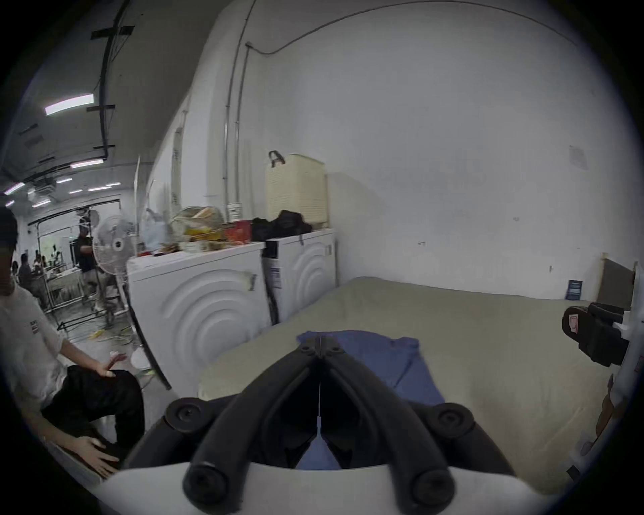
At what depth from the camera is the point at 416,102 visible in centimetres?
90.4

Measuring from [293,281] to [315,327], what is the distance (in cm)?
33.4

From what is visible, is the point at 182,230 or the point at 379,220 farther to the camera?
the point at 379,220

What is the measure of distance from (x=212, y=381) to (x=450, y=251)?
4.470ft

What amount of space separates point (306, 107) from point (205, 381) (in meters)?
1.993

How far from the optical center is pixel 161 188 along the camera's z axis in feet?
6.006

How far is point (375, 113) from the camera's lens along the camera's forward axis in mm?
1083

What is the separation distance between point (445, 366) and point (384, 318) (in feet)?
1.171

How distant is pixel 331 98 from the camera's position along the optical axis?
4.018ft

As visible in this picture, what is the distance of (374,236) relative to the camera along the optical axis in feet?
4.322

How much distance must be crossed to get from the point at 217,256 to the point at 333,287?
91.4 centimetres

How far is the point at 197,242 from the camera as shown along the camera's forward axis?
25.70 inches

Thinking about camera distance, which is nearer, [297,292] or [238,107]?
[297,292]

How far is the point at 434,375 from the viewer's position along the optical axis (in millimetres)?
419

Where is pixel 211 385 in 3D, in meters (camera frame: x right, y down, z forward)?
(-0.329, 0.376, 0.417)

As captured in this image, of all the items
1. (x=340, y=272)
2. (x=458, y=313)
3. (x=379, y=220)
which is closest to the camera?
(x=458, y=313)

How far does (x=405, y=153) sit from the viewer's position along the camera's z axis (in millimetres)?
1063

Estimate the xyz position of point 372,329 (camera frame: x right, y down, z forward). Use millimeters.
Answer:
(196, 278, 693)

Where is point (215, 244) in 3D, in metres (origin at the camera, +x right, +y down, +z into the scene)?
(-0.426, -0.057, 0.684)

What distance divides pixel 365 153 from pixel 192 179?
159.4 centimetres

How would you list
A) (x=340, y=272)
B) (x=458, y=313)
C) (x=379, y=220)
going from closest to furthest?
(x=458, y=313) < (x=379, y=220) < (x=340, y=272)

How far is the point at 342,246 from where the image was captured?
1482 mm

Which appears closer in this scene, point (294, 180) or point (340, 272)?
point (294, 180)
